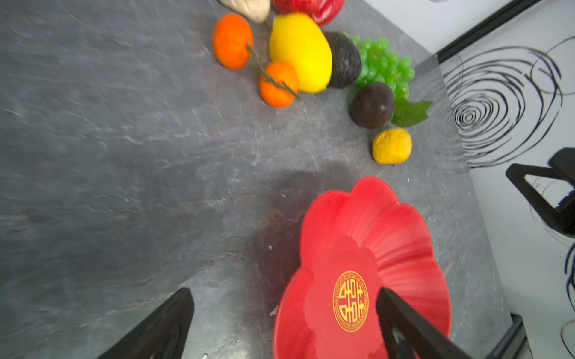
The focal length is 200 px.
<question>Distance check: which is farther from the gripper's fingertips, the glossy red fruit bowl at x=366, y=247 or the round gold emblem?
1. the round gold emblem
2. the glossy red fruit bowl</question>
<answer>2</answer>
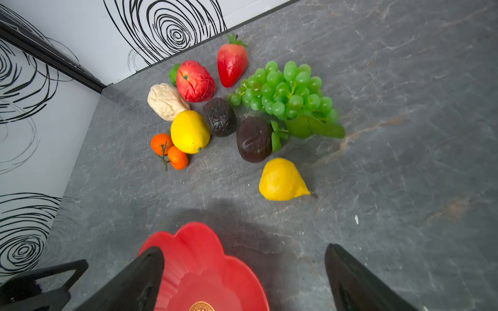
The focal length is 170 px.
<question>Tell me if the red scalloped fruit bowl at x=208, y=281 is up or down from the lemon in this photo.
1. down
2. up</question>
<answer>1</answer>
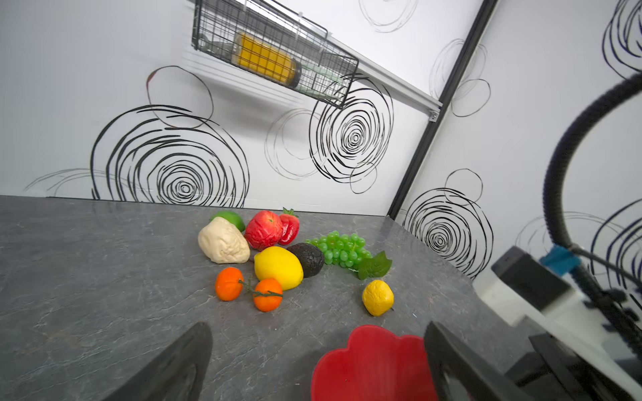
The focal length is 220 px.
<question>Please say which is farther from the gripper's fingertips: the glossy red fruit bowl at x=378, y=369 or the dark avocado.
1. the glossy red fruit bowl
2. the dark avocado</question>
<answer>2</answer>
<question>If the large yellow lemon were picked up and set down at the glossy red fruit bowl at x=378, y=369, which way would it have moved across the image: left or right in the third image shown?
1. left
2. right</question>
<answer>2</answer>
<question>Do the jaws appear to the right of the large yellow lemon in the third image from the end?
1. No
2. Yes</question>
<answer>1</answer>
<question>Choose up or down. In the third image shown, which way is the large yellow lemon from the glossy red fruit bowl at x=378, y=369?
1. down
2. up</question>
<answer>2</answer>
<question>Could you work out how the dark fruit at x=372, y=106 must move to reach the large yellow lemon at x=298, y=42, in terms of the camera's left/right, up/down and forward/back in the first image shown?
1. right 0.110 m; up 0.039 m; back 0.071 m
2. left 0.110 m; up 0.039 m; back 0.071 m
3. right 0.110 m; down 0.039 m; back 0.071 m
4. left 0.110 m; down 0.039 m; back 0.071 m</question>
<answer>2</answer>
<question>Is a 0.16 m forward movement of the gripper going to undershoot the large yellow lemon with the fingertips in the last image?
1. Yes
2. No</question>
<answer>1</answer>
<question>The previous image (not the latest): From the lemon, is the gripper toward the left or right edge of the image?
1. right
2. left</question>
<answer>2</answer>
